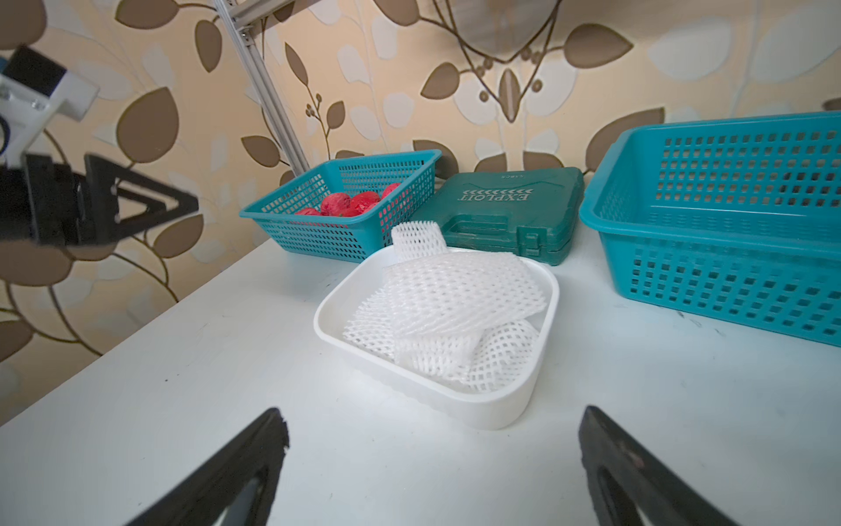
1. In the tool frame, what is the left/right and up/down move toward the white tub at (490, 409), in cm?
It's 4.7 cm right and 10.7 cm down.
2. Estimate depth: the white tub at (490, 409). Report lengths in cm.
Maybe 22.2 cm.
